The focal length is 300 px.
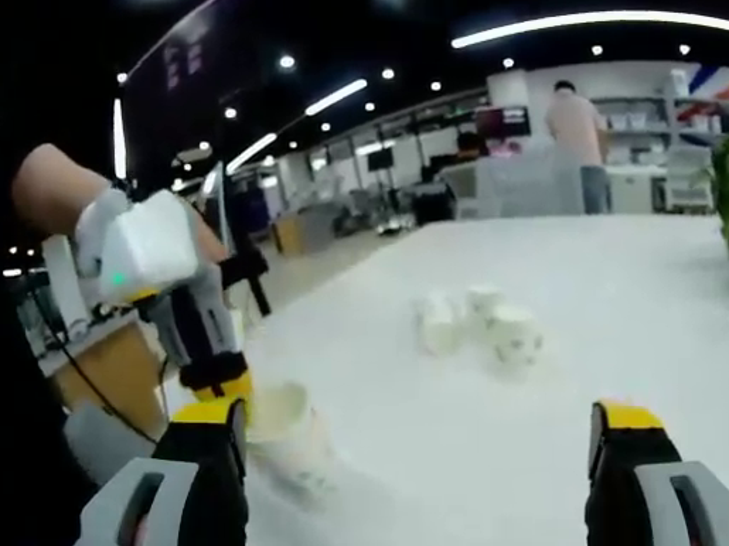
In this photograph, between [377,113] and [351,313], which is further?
[377,113]

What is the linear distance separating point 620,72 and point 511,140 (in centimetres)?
287.7

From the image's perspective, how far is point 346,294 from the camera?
74.2 cm

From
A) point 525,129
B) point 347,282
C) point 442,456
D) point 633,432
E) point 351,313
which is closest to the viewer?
point 633,432

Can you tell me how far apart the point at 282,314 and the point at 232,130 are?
17.335 feet

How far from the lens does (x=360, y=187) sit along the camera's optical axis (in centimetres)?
544.3

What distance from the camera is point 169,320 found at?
20.1 centimetres

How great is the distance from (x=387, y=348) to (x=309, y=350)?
15.0 centimetres

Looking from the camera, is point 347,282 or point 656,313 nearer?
point 656,313

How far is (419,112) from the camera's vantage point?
5119 millimetres

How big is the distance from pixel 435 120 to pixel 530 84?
191.1 centimetres

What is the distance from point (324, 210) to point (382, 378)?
5.169m

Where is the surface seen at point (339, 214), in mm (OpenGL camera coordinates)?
(-478, 1065, -5411)

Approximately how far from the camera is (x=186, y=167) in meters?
5.273

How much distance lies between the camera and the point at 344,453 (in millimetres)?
279

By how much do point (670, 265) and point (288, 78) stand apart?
4.743 metres

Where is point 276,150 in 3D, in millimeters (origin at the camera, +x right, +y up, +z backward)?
(-1853, 2447, -5580)

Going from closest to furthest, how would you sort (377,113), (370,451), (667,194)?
(370,451) < (667,194) < (377,113)

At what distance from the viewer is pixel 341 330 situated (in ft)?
1.850

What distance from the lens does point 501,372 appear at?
319 mm

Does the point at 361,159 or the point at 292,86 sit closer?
the point at 292,86

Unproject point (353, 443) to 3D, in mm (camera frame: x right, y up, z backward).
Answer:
(-19, -185, -291)

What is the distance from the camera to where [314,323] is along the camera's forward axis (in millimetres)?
628
